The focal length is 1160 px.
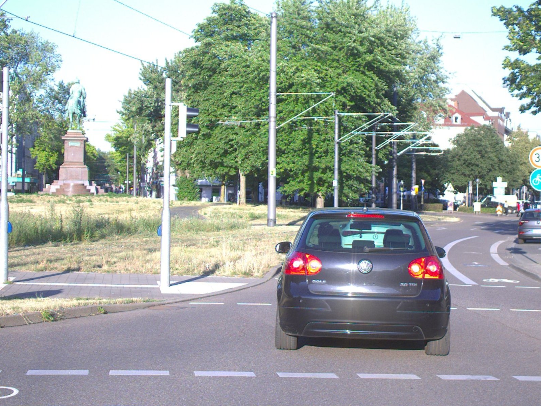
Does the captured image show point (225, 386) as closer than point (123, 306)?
Yes

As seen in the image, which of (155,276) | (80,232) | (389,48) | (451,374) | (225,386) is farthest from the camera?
(389,48)

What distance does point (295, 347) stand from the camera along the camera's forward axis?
11057 mm

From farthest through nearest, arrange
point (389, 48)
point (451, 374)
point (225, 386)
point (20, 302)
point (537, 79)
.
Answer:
point (389, 48) > point (537, 79) > point (20, 302) > point (451, 374) > point (225, 386)

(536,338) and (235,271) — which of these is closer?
(536,338)

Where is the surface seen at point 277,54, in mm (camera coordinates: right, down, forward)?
(451, -9692, 76429)

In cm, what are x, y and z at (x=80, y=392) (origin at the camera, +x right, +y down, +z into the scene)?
(-146, 144, 888)

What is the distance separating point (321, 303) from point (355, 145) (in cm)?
6741

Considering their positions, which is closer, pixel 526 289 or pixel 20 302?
pixel 20 302

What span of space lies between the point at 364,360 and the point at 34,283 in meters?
9.25

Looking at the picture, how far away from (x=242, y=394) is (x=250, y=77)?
71248mm

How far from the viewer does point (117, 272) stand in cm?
2240

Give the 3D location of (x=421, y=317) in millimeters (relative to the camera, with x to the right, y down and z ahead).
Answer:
(1376, 1037, 10576)

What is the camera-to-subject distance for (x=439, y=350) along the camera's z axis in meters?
11.1

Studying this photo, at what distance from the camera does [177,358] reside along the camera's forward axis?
1086 centimetres

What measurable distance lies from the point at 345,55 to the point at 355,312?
68372 mm

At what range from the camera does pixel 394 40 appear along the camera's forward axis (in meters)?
77.4

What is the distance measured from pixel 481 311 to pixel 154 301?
483 cm

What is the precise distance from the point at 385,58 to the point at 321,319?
67.1 metres

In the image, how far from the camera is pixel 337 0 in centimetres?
7729

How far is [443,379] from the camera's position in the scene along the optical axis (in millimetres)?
10095

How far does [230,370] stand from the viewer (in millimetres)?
10248

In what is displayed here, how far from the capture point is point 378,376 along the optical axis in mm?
10043
